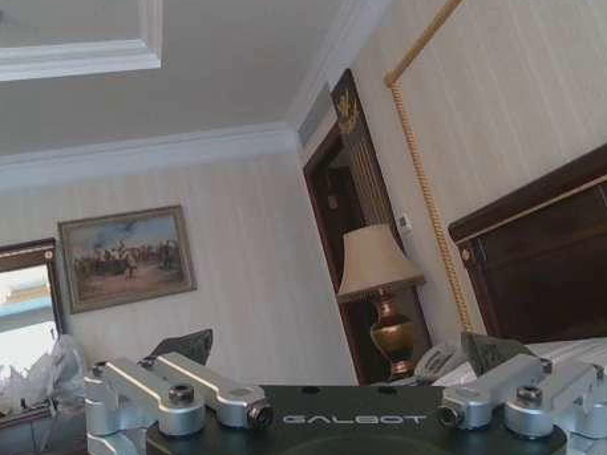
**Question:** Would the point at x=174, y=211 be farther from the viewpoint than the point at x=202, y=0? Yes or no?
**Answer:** yes

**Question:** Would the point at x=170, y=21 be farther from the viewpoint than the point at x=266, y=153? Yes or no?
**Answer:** no

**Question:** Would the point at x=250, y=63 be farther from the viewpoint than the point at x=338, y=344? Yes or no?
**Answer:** no

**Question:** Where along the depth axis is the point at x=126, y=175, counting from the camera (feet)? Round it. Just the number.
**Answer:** 12

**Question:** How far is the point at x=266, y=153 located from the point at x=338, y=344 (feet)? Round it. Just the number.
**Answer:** 5

